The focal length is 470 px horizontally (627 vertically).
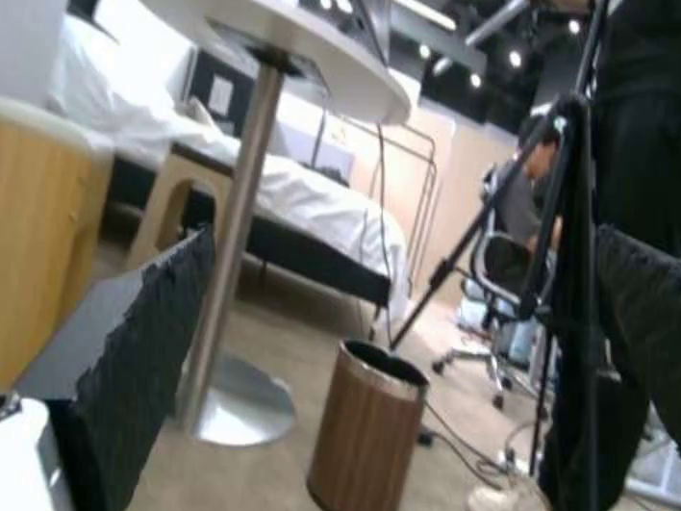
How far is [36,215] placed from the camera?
39.65 inches

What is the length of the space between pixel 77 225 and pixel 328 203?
4.616ft

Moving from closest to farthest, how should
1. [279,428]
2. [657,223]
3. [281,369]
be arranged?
1. [657,223]
2. [279,428]
3. [281,369]

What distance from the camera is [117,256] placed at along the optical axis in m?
2.25

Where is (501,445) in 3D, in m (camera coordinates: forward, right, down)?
(1.929, 0.678, 0.597)

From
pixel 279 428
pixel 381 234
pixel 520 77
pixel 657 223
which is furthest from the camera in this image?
pixel 520 77

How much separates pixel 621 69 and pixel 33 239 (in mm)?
1332

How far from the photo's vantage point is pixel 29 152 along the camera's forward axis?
39.08 inches

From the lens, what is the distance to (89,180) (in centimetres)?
105.7

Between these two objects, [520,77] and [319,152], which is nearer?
[319,152]

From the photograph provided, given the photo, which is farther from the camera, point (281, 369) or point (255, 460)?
point (281, 369)

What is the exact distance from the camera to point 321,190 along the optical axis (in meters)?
2.34

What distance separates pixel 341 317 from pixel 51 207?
6.857ft

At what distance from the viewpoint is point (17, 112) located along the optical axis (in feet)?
3.31

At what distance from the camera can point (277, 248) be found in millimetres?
2350

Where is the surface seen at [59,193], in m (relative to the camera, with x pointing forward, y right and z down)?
(1.015, -0.590, -0.098)

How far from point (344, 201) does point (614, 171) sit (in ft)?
4.79

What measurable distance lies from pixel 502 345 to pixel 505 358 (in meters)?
0.07

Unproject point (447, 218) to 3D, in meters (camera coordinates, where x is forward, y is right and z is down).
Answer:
(6.409, 1.494, -0.384)

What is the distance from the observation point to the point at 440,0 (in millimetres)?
7672

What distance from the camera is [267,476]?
43.21 inches

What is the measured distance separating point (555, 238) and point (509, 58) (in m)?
7.08

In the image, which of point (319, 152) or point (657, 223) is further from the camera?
point (319, 152)
